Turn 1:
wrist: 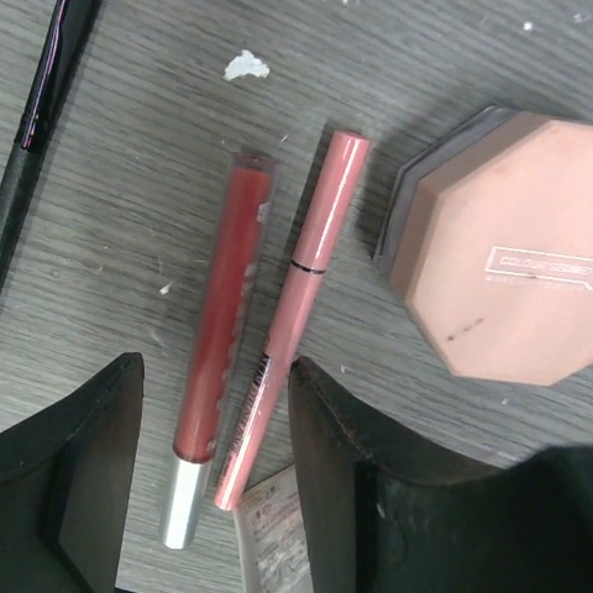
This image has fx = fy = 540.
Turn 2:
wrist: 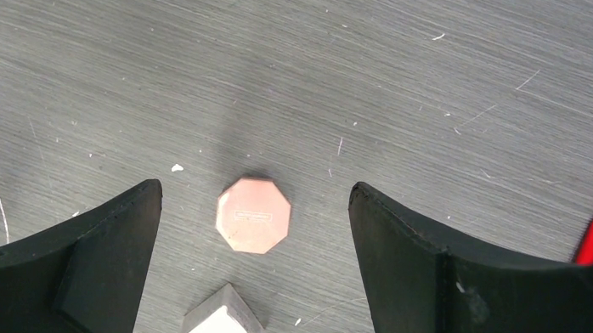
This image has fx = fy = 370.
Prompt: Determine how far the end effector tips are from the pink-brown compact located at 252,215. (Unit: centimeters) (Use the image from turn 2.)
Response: 17.2 cm

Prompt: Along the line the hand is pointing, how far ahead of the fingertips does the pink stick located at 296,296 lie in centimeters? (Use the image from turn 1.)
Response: 1.4 cm

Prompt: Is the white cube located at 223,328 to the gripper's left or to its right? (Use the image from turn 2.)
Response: Left

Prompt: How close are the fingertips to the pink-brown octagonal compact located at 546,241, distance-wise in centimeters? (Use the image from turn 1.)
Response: 8.8 cm

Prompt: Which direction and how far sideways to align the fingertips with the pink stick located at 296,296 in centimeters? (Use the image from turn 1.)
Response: Right: 2.3 cm

